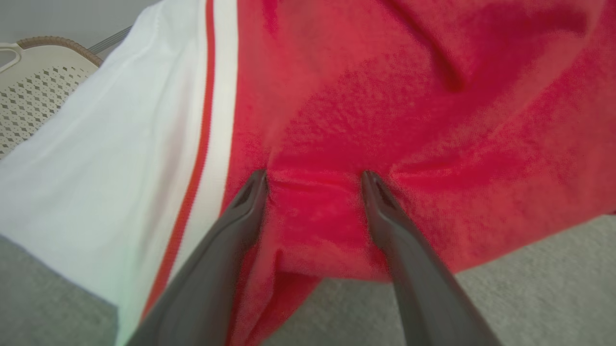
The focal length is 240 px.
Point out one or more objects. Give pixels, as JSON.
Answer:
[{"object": "red garment", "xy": [385, 96]}]

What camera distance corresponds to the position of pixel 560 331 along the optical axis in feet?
0.271

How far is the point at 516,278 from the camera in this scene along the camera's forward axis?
0.090 meters
